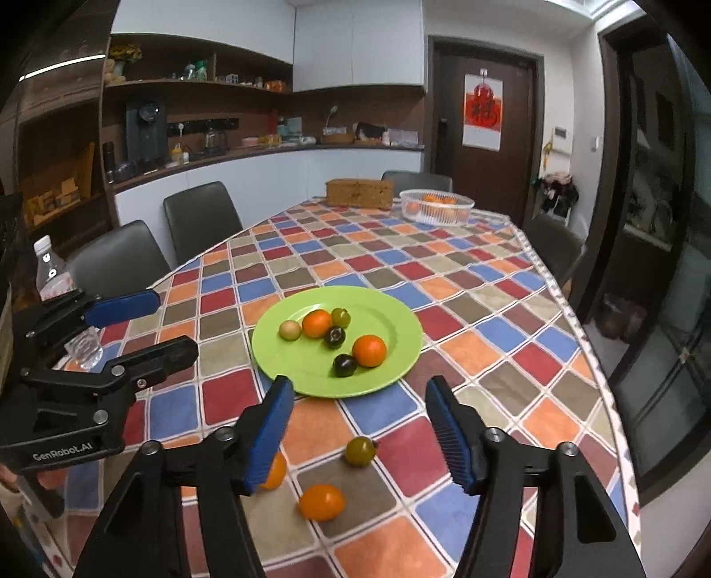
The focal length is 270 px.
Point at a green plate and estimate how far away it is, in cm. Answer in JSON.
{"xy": [305, 360], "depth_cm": 32.5}
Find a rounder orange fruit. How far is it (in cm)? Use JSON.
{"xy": [369, 350], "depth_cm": 30.0}
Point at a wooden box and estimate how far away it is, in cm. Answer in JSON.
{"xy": [364, 193], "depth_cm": 96.6}
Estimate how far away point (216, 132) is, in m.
1.343
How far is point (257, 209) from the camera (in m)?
1.520
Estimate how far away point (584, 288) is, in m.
1.471
